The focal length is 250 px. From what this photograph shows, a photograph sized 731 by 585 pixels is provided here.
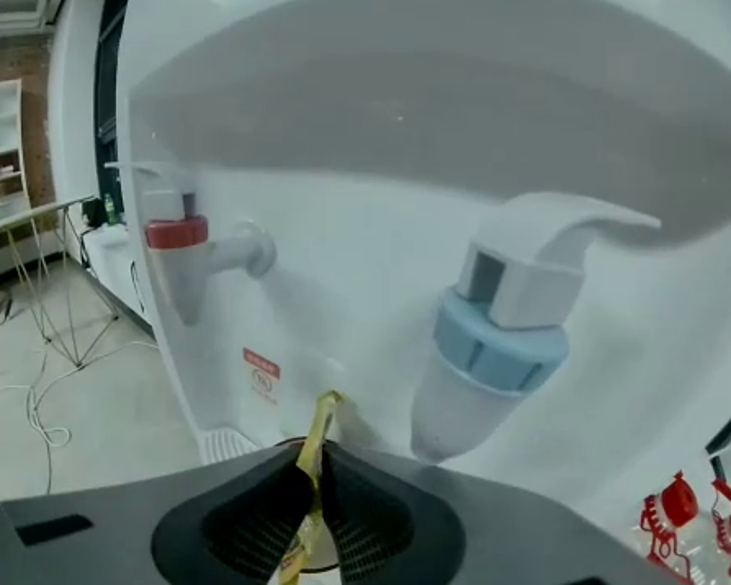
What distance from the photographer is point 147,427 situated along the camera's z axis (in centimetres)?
51.8

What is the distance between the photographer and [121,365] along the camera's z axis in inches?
26.60

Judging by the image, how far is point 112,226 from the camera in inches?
47.38

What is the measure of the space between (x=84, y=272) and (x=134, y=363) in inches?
52.16

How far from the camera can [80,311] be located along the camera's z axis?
849mm

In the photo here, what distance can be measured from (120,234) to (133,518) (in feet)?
6.048

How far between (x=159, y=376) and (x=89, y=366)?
376mm

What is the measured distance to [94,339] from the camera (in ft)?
2.392

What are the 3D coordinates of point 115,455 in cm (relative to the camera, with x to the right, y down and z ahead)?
(-72.1, 47.7, 39.9)

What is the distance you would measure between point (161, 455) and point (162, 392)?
0.817 ft

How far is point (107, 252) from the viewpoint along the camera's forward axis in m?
0.872

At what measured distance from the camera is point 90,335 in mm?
738

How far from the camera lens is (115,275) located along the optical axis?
0.887m

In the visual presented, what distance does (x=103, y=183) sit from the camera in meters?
1.196

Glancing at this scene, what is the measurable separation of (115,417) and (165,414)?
197mm

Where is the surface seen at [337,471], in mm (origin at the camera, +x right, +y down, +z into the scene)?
(-8, 68, 80)

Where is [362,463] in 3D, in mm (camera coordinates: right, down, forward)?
(1, 63, 79)
